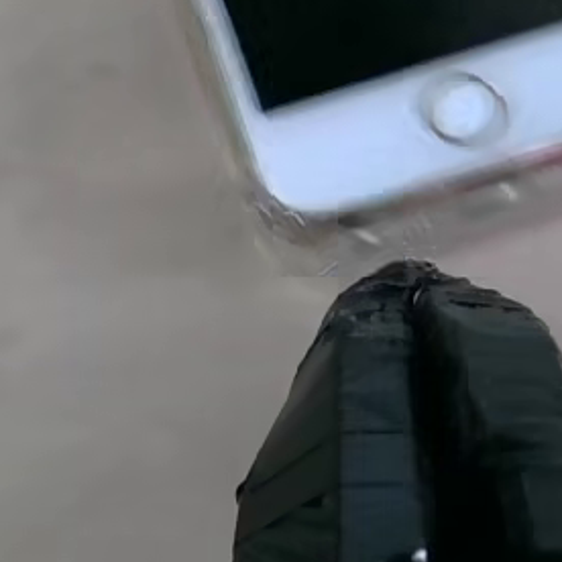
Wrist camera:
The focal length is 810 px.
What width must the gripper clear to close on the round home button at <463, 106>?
1.1 cm
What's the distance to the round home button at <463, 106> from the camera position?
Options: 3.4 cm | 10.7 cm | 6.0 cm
10.7 cm
